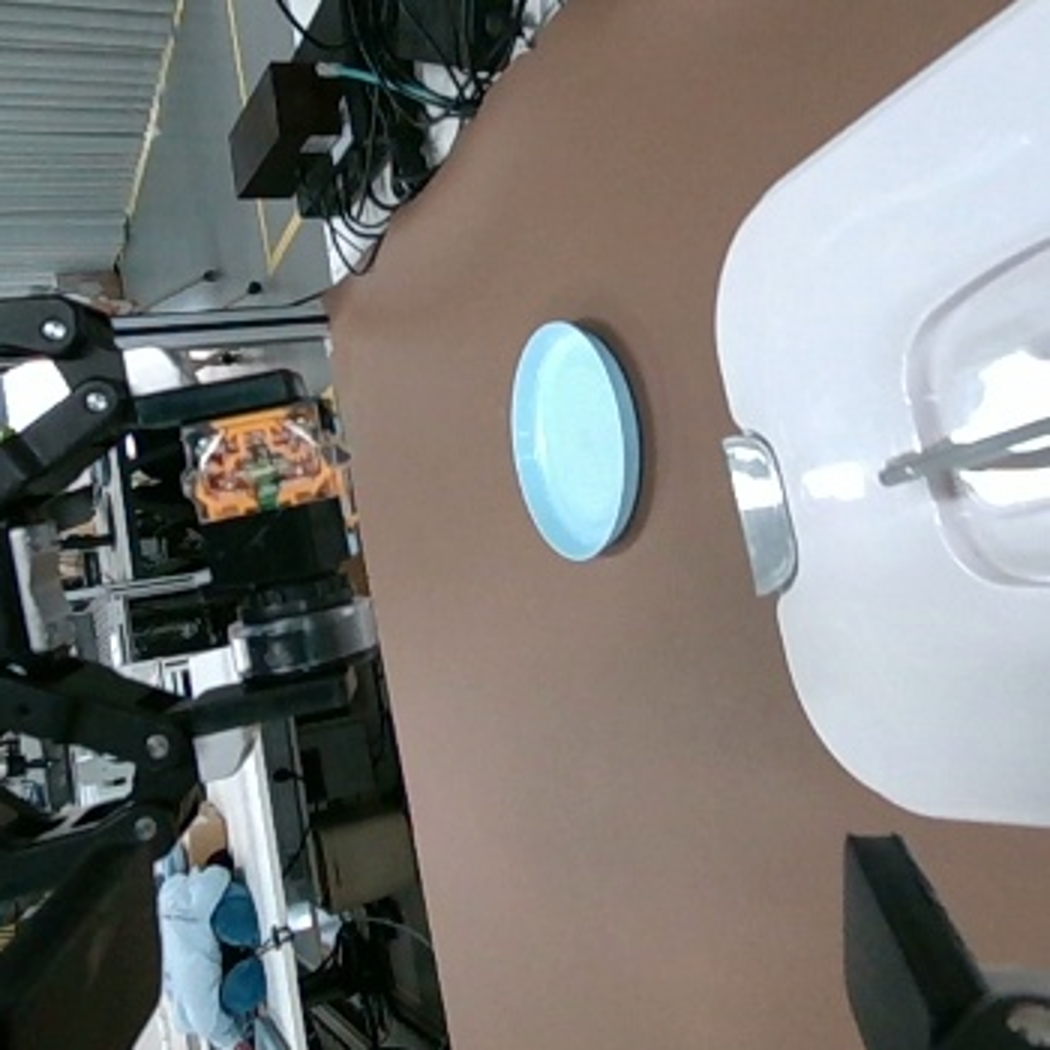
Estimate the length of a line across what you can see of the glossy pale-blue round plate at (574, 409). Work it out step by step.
Physical size ≈ 18.4 cm
Edges: (576, 328), (576, 559)
Size in the image = 559 − 328 = 231 px
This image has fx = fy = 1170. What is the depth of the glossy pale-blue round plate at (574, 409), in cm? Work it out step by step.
Depth = focal length × physical size / size in the image = 1170 × 18.4 / 231 = 93.2 cm
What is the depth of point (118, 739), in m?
0.269
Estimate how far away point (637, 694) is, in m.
0.881
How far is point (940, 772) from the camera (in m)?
0.393
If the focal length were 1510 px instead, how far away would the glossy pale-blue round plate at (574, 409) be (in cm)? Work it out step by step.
Depth = focal length × physical size / size in the image = 1510 × 18.4 / 231 = 120.3 cm
